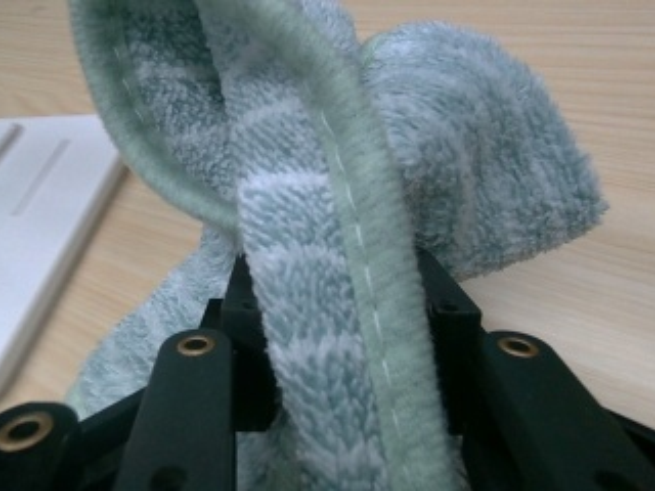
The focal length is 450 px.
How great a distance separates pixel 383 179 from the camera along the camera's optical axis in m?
0.071

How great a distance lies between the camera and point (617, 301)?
15.1 cm

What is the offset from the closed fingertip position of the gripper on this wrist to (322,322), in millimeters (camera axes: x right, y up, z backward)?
(0, -5, 46)

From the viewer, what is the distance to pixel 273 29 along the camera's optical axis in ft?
0.237

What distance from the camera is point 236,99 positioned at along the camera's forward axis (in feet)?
0.250

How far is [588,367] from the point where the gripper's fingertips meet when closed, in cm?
8.9

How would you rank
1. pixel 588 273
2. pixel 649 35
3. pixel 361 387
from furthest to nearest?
pixel 649 35 > pixel 588 273 > pixel 361 387

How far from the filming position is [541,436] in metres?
0.054

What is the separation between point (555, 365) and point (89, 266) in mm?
198

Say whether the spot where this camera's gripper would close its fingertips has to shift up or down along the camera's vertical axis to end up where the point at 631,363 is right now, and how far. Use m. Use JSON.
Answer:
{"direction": "down", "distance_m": 0.028}

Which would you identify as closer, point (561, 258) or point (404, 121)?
point (404, 121)

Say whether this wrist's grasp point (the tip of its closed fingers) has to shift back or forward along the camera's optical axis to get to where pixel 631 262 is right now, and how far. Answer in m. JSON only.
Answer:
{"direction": "forward", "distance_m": 0.045}

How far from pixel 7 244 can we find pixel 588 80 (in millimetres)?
299

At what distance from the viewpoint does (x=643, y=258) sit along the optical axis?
0.519 feet

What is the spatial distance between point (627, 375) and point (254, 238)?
0.410 feet

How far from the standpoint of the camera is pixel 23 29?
413 millimetres

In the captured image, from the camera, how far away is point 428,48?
95mm

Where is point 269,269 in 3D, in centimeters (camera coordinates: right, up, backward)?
(-0.9, -0.4, -6.9)

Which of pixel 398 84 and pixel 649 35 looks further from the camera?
pixel 649 35

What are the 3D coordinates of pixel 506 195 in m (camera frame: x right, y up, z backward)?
(0.039, 0.011, -0.102)

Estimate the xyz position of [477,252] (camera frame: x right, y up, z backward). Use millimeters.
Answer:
(34, -2, -105)

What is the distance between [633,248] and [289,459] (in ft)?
0.479

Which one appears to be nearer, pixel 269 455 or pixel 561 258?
pixel 269 455

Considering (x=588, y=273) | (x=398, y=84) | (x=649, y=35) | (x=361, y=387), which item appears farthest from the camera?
(x=649, y=35)

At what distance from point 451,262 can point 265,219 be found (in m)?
0.049

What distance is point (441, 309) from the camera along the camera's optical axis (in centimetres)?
7.7

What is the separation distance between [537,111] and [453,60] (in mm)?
23
